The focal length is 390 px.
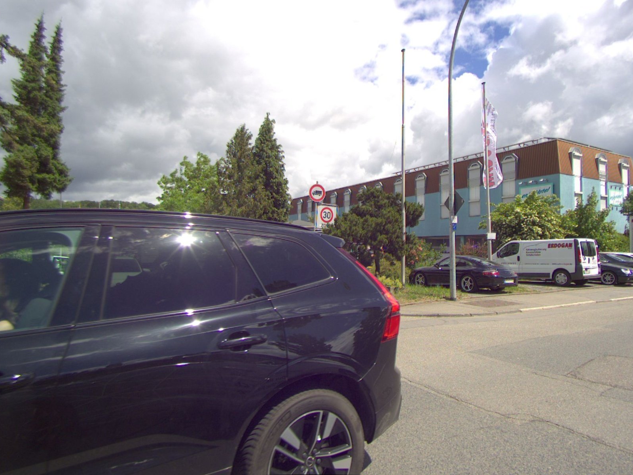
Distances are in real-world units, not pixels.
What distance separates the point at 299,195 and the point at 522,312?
6449 cm

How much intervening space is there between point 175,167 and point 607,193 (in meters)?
43.3

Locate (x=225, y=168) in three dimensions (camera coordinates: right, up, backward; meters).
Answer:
(-6.88, 5.04, -29.41)

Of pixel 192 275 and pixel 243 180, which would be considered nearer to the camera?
pixel 192 275

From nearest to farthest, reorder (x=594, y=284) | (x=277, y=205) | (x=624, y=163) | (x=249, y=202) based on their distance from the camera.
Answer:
(x=594, y=284)
(x=249, y=202)
(x=277, y=205)
(x=624, y=163)

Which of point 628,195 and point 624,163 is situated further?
point 624,163

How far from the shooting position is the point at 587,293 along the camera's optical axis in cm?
1357

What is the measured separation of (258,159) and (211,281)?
96.1 feet

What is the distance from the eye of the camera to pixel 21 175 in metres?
16.9

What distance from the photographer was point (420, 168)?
47.4 metres

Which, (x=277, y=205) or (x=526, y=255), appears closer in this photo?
(x=526, y=255)

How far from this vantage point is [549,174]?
111 ft

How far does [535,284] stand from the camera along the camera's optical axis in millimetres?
16226

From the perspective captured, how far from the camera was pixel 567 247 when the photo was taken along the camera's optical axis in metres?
16.3

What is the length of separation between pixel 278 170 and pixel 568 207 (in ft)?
71.5

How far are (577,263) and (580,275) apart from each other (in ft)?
1.67

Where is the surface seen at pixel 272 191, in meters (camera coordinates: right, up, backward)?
(-3.51, 3.53, -30.98)

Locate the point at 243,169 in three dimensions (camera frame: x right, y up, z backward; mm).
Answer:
(-5726, 5114, -30446)

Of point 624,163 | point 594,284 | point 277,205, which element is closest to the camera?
point 594,284

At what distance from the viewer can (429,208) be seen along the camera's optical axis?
45.5 meters

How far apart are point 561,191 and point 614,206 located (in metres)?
10.2

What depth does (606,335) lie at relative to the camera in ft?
22.5

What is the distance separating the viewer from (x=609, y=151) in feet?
131
